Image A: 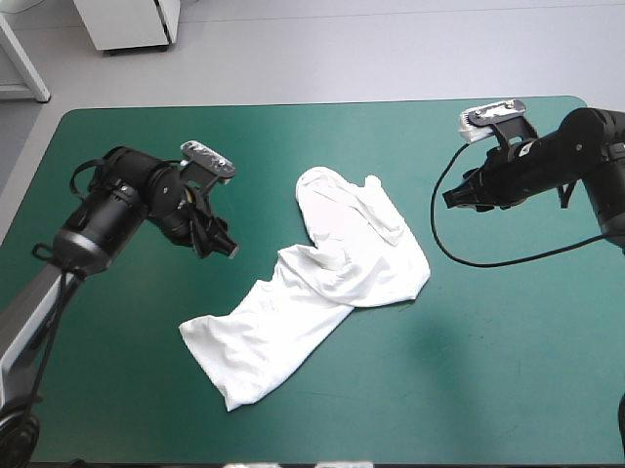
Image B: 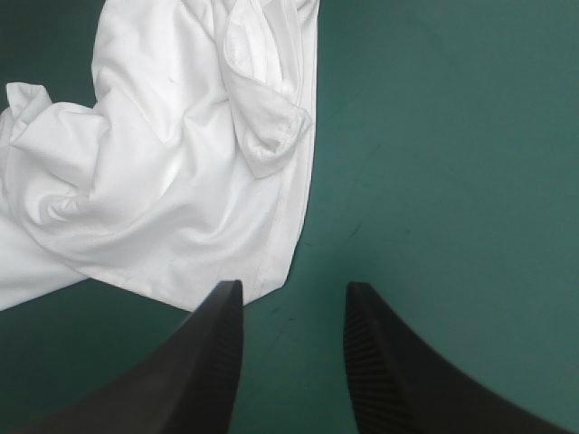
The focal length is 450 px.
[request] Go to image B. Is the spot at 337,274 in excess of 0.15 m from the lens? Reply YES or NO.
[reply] YES.
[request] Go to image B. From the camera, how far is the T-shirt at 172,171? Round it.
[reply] Somewhere near 0.35 m.
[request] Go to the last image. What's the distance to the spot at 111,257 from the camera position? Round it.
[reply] 0.34 m, roughly.
